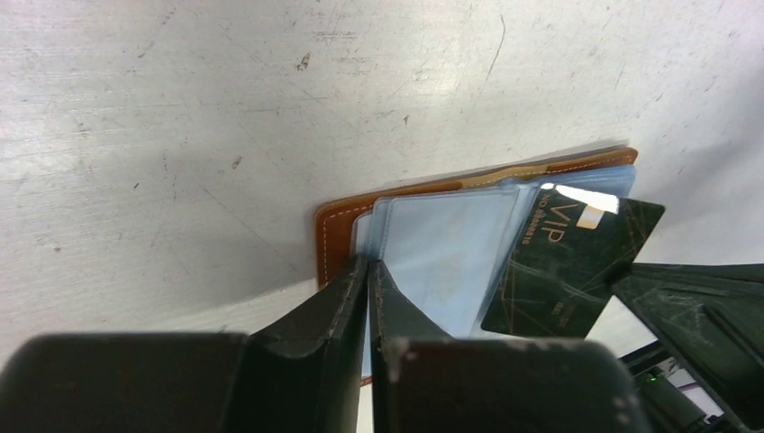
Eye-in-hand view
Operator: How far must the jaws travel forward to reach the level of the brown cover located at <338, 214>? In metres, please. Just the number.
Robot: 0.006
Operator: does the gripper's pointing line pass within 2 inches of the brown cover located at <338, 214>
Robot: yep
